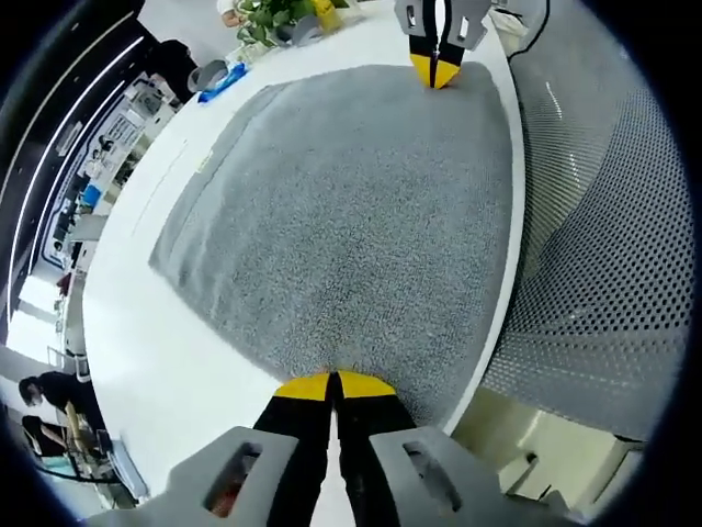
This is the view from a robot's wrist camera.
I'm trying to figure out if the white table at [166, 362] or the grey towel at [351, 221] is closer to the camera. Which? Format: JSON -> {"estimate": "grey towel"}
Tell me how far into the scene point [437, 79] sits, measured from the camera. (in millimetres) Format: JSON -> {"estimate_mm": 159}
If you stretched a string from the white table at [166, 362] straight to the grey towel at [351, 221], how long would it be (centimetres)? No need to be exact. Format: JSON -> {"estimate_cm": 23}
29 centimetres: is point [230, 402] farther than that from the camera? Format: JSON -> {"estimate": false}
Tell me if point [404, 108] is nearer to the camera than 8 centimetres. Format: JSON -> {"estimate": false}
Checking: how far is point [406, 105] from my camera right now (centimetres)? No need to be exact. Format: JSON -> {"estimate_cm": 18}
